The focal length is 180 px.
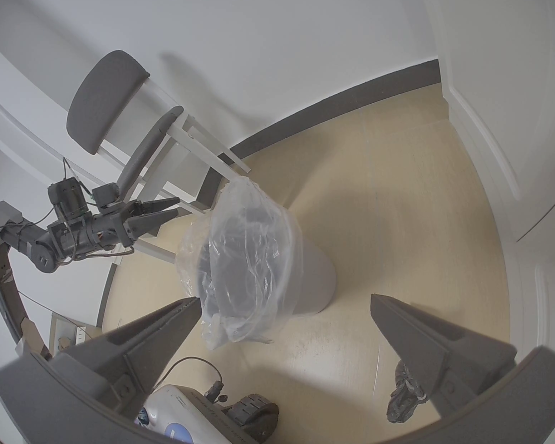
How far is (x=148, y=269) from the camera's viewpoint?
1.233 meters

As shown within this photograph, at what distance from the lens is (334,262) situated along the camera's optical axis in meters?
0.441

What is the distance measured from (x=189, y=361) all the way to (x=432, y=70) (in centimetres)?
138.8

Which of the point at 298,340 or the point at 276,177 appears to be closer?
the point at 298,340

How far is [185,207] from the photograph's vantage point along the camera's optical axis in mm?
840

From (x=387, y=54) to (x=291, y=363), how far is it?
92.9 centimetres

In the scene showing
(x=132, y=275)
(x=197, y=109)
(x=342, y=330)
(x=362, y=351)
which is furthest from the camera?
(x=132, y=275)

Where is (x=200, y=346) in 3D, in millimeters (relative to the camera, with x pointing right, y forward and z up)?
(-287, 597, -471)

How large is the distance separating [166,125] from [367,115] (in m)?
0.632

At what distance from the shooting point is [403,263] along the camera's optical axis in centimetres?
33.9

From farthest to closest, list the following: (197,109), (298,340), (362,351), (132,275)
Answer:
(132,275) → (197,109) → (298,340) → (362,351)

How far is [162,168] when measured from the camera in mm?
369

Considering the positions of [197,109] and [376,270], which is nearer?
[376,270]

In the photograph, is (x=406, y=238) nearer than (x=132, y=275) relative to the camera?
Yes

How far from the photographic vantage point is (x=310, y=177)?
60.3 cm

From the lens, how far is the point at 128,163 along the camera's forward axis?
356 mm

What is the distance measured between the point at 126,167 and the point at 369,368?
0.687m

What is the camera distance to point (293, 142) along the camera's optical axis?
0.753 m

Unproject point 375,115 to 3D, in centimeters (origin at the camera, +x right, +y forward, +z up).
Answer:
(34.2, 53.4, 36.7)

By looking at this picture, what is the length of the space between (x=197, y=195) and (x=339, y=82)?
820 millimetres

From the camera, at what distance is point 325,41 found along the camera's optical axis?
40.5 cm

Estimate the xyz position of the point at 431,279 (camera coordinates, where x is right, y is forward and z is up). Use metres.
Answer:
(0.301, 0.292, -0.119)

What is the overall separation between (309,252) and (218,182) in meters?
0.843
